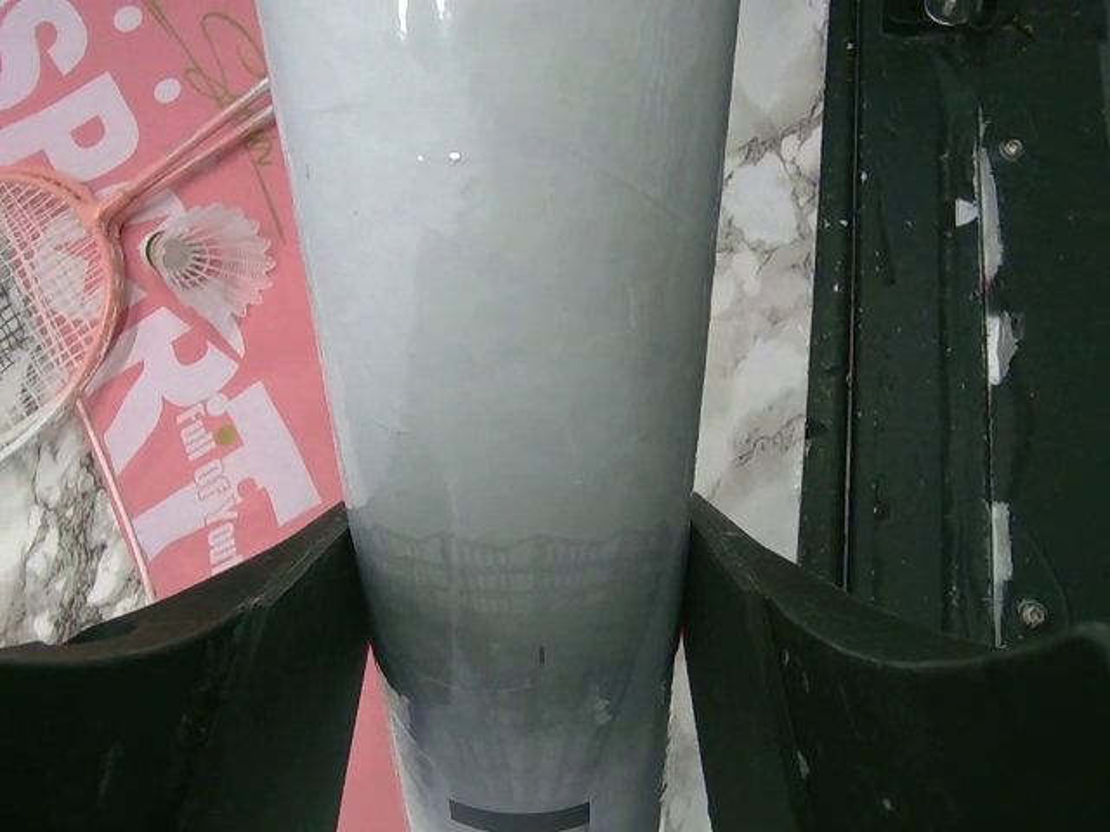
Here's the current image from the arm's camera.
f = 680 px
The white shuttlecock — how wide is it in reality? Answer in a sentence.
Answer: The width of the white shuttlecock is 2.5 inches.
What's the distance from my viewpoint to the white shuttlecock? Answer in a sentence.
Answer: In this image, the depth of the white shuttlecock is roughly 16.2 inches.
